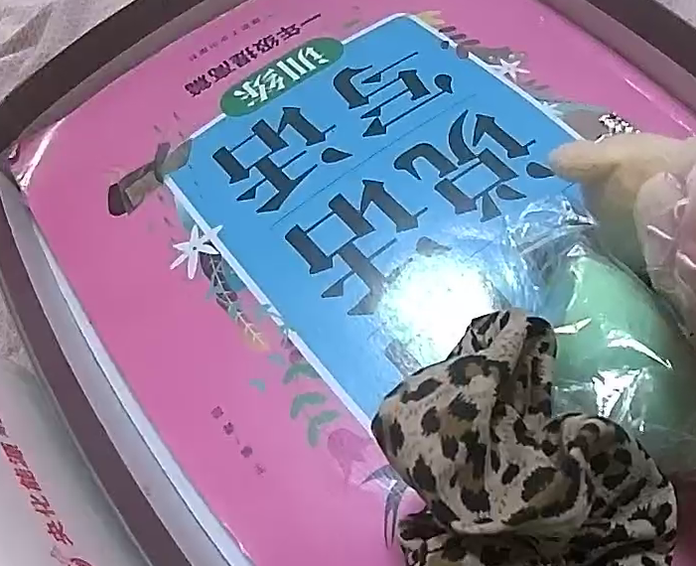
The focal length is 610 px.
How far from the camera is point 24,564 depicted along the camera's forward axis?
0.092m

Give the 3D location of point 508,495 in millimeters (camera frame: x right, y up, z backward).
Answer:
(25, -33, -90)

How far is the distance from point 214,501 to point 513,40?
0.192m

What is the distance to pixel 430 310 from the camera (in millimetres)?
170

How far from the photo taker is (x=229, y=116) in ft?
0.721

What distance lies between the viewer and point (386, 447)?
4.18 inches

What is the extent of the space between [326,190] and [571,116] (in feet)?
0.284

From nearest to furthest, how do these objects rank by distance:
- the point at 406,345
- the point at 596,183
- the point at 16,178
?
the point at 596,183, the point at 406,345, the point at 16,178

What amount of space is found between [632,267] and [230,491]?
0.117 metres

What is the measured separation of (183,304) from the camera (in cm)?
18.6

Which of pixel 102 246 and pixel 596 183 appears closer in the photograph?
pixel 596 183

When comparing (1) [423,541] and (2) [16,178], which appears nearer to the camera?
(1) [423,541]

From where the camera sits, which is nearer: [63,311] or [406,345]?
[406,345]

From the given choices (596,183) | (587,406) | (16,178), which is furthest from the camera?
(16,178)

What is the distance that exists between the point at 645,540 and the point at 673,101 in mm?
171

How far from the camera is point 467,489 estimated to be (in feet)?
0.305

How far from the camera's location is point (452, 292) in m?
0.172

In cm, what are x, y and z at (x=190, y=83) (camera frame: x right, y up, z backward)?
(-6.6, 8.1, -23.2)

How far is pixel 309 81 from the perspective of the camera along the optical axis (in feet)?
0.728

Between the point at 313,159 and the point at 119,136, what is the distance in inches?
3.29

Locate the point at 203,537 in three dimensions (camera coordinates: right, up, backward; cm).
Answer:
(-4.2, -6.5, -15.1)

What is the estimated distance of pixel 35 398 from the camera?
0.150 m

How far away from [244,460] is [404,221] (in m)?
0.083
